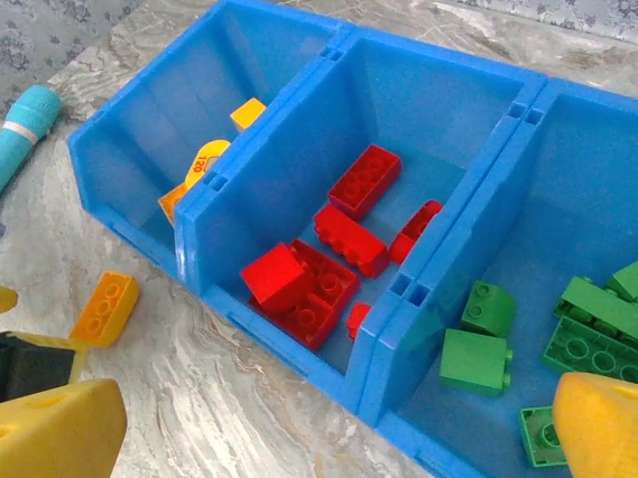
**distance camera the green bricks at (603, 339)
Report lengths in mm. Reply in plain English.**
Its depth is about 270 millimetres.

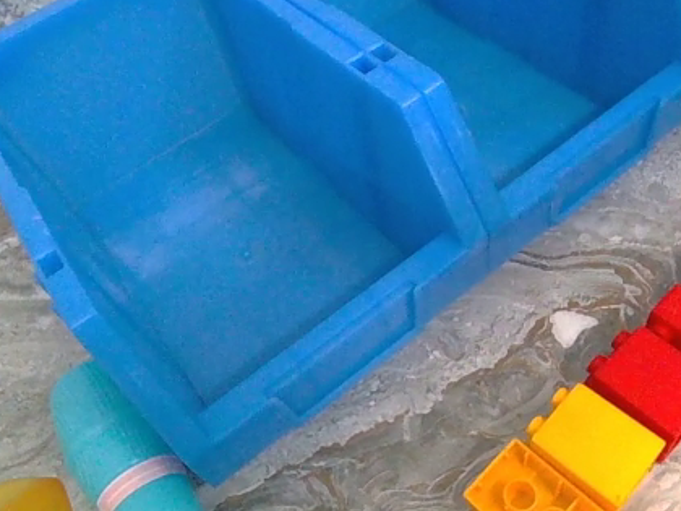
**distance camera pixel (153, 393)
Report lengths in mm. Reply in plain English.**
Its depth is about 226 millimetres.

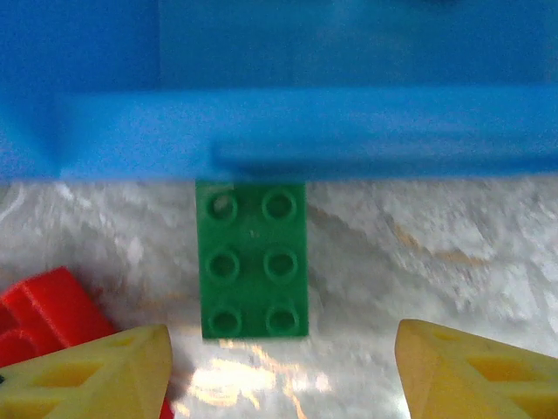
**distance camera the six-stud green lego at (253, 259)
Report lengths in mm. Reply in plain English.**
Its depth is about 96 millimetres.

